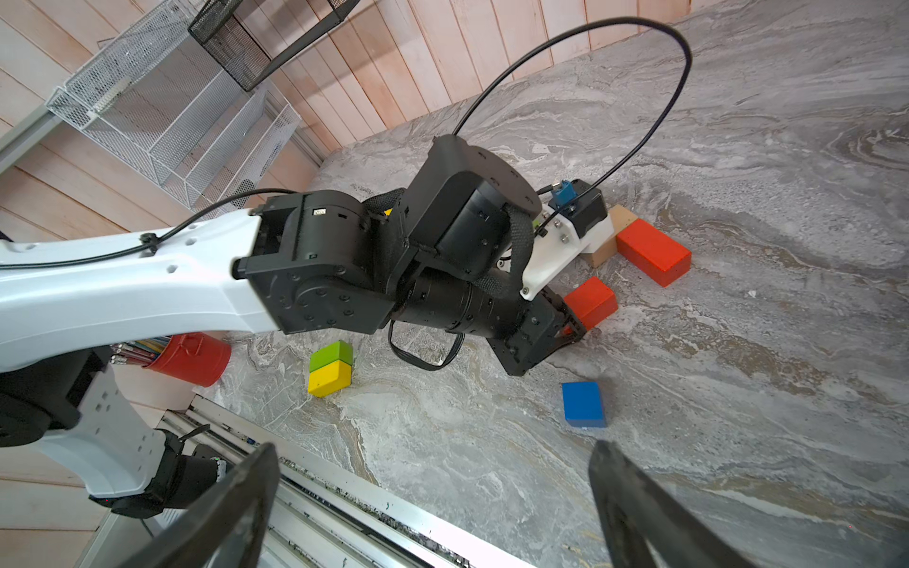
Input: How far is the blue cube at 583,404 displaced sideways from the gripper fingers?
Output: About 0.127 m right.
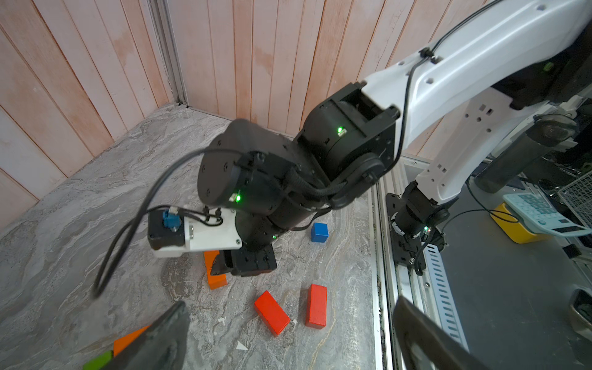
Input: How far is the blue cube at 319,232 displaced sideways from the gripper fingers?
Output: About 0.061 m right.
